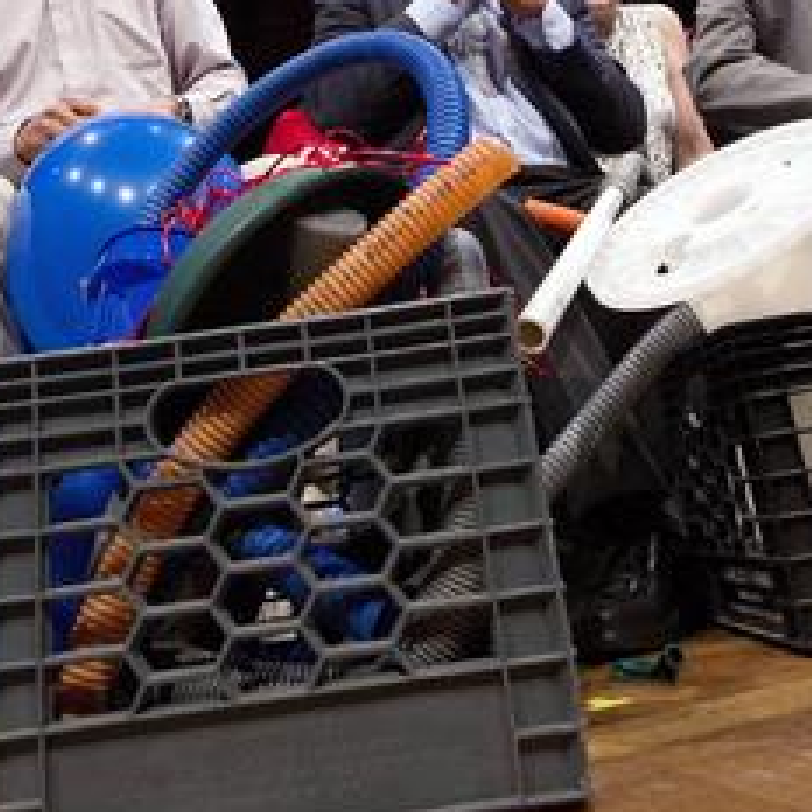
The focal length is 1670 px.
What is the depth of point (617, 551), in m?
1.436
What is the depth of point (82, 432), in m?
0.913
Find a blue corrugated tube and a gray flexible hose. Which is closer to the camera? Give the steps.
Blue corrugated tube: at (299, 78), depth: about 107.9 cm
Gray flexible hose: at (554, 477), depth: about 122.6 cm
Comparison: 107.9 < 122.6
Closer to the camera: blue corrugated tube
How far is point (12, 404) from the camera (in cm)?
92.4
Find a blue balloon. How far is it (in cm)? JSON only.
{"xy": [89, 229], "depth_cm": 128.2}
